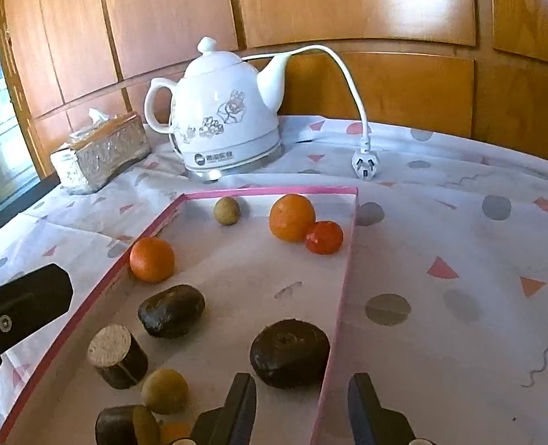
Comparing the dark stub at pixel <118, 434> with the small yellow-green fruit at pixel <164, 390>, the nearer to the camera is the dark stub.
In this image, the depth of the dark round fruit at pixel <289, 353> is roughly 16.5 cm.
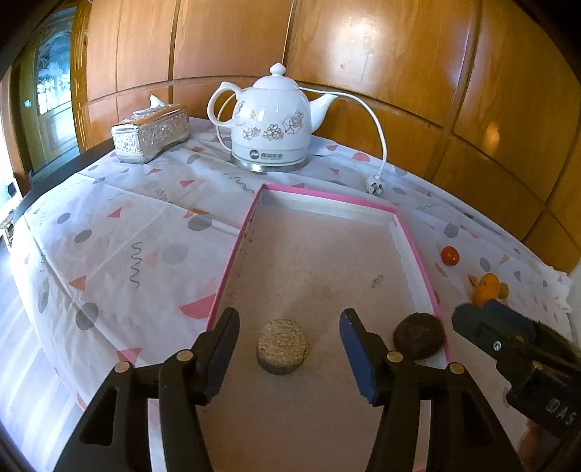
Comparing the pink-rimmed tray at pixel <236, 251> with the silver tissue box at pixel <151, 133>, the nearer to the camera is the pink-rimmed tray.
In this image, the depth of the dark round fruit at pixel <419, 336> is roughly 14.8 cm.
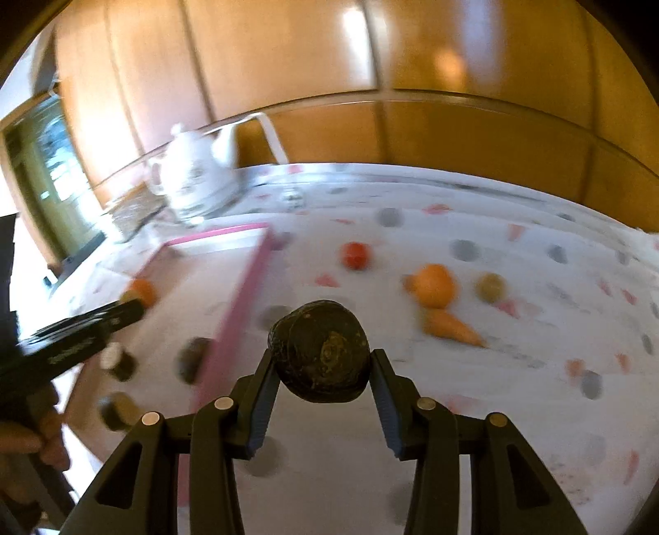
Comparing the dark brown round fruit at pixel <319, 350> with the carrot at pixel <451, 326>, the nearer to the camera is the dark brown round fruit.
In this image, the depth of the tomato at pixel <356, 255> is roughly 24.4 cm.
